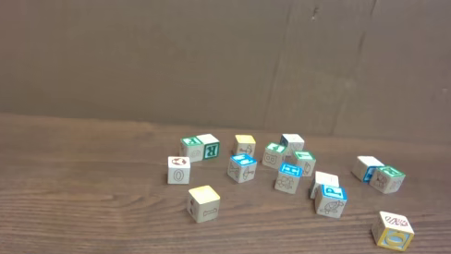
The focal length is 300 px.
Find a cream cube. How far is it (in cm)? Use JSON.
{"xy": [204, 199], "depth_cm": 35.1}
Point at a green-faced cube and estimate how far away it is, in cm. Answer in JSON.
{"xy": [387, 179], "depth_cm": 43.4}
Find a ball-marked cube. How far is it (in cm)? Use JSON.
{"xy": [332, 197], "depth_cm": 37.5}
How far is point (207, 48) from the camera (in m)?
0.55
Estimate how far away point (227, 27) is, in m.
0.53
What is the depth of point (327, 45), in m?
0.54
